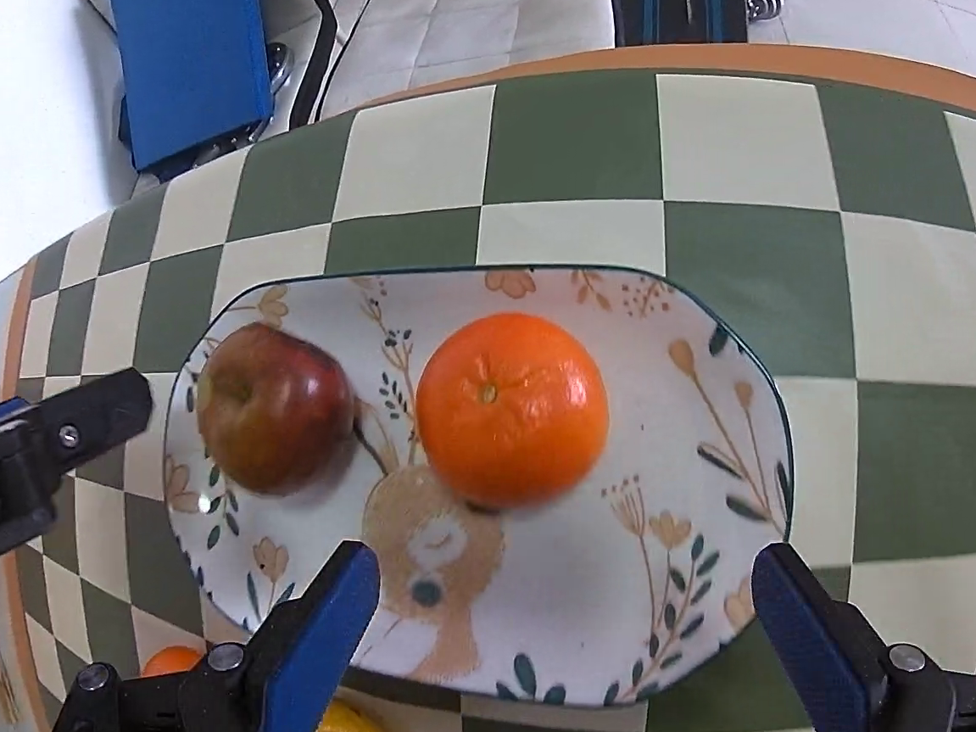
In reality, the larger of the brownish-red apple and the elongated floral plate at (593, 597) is the elongated floral plate.
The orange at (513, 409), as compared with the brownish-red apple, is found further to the right in the image.
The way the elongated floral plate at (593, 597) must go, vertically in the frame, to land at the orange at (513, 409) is up.
